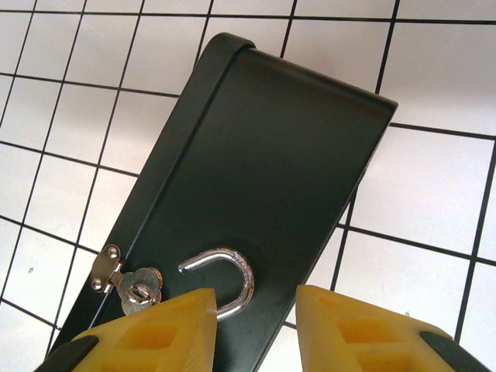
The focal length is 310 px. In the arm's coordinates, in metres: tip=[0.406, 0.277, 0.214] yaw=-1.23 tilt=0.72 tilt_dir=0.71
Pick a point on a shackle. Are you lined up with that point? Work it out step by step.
Shackle: at (247, 282)
Going straight down, the gripper lands at: (274, 291)
Offset right in the picture ~ -0.009 m
Offset up in the picture ~ 0.004 m
Picture right, in the arm's axes = (cos(yaw), sin(yaw)) = (cos(-1.23), sin(-1.23)) = (0.334, -0.942)
Picture up, in the arm's axes = (-sin(yaw), cos(yaw)) = (0.942, 0.334)
Move = offset right * picture right + offset up * picture up = -0.009 * (0.334, -0.942) + 0.004 * (0.942, 0.334) = (0.001, 0.010) m
Target = tip + move = (0.406, 0.277) + (0.001, 0.010) = (0.407, 0.287) m
Distance to move = sqrt(0.001**2 + 0.010**2) = 0.010 m
Lined up (within 0.02 m)? 0.010 < 0.02, so yes
